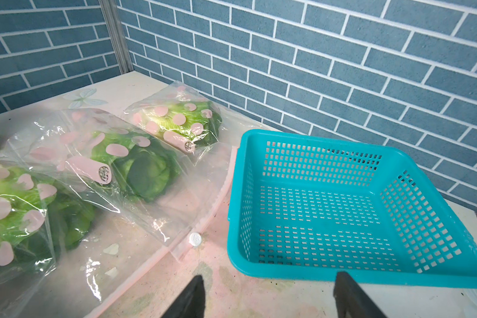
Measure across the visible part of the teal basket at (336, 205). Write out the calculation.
Real size ≈ 35.7 cm
Opposite edges: (230, 201), (460, 221)
Apparent size = √((460 - 230)² + (221 - 201)²) = 231 px
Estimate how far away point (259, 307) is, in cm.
29.3
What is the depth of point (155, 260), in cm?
31.7
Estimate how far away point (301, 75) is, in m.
0.52
